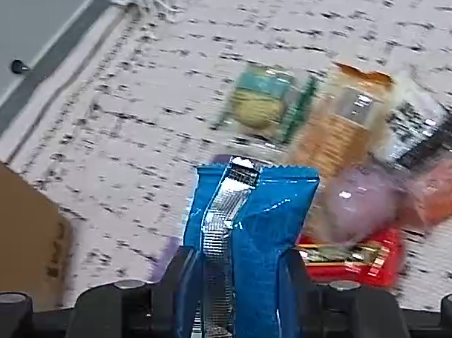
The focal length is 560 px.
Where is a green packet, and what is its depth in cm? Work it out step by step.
Position in the image: (267, 102)
Edges: (257, 136), (274, 66)
Size in the image = √((274 - 257)² + (136 - 66)²) = 72 px
True size ≈ 5.2 cm
Distance from the camera = focal length × true size / size in the image = 560 × 5.2 / 72 = 40.4 cm
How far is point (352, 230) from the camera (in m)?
0.282
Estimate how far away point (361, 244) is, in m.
0.285
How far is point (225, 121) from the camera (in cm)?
43.0
